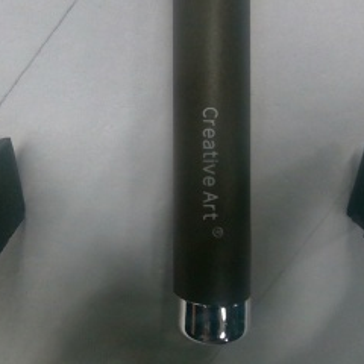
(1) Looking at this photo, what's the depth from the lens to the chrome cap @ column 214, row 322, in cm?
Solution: About 7.4 cm.
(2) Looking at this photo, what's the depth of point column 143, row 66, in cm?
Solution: About 9.1 cm.
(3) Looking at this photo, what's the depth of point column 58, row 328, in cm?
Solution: About 9.5 cm.
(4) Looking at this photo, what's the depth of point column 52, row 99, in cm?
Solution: About 9.0 cm.
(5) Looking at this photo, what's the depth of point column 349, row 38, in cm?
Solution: About 9.4 cm.
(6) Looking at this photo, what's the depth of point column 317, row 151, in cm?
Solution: About 9.6 cm.
